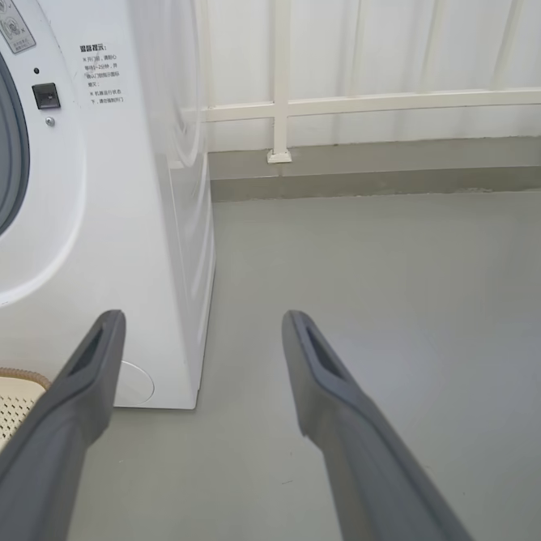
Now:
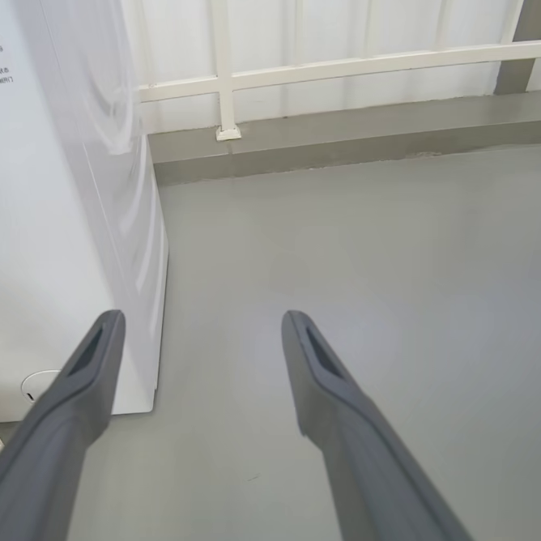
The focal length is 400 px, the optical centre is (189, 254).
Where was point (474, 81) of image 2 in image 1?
[530, 121]
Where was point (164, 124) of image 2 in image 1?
[217, 144]
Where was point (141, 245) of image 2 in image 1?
[198, 253]
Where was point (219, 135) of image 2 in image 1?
[270, 158]
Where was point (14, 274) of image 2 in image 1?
[93, 266]
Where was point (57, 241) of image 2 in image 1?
[136, 240]
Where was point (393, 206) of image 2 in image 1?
[440, 238]
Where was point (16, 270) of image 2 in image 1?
[95, 263]
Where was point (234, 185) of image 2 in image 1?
[281, 207]
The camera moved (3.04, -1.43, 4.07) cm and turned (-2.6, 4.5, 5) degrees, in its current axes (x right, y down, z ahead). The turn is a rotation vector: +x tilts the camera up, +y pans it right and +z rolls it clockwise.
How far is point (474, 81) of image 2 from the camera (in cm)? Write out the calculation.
Same point in image 1: (530, 121)
Lens distortion: too large to triangulate
Depth by eye ≈ 110.0 cm
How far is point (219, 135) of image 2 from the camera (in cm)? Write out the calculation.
Same point in image 1: (270, 158)
Lens distortion: small
Without the rotation = (270, 158) rotated by (2.6, -4.5, -5) degrees = (229, 134)
Disparity in x = 229 − 219 = 10 px
Pixels from centre = 229 − 189 = 40 px
Depth = (focal length × move right − pixels from centre × move ahead) ÷ disparity = (400 × 3.04 − 40 × 4.07) ÷ 10 = (1216 − 162.8) ÷ 10 = 1053.2 ÷ 10 = 105.3 cm
